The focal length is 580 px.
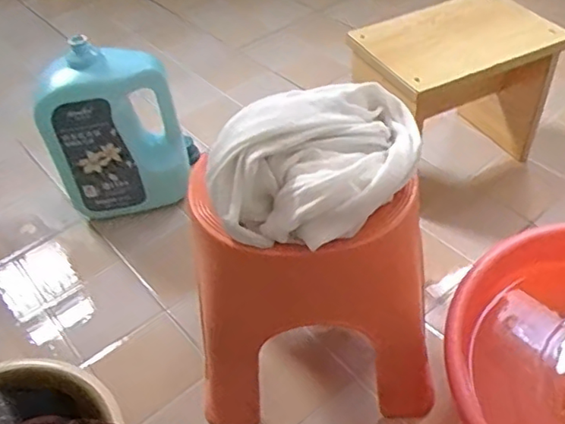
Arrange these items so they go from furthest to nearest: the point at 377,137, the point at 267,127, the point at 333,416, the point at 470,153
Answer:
the point at 470,153
the point at 333,416
the point at 377,137
the point at 267,127

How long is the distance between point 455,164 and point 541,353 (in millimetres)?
461

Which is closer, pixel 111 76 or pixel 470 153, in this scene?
pixel 111 76

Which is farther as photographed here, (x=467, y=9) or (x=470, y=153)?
(x=470, y=153)

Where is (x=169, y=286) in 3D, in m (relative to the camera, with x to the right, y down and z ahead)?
(-0.230, 0.151, 1.181)

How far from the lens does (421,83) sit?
0.914m

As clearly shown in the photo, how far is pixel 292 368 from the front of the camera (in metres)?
0.886

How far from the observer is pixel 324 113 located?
0.618 metres

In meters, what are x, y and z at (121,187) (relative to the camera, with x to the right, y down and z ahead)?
(-0.300, -0.046, 1.077)

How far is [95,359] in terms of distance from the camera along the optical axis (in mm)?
934

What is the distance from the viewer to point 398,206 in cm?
66.0

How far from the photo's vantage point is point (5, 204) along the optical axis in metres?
1.199

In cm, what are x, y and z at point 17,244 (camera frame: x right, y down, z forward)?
(-52.5, 6.4, 114.9)

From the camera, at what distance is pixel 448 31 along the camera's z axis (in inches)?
41.21

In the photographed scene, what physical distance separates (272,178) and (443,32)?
24.15 inches

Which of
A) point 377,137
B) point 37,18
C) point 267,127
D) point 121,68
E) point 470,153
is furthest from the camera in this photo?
point 37,18

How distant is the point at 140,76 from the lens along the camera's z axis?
969 millimetres

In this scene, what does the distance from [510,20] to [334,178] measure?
2.178 ft

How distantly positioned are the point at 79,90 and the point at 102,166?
0.455 feet

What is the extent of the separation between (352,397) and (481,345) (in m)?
0.198

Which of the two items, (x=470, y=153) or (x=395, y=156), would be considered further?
(x=470, y=153)

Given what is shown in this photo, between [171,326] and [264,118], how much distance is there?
0.476 metres

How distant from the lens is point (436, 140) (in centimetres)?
115.0
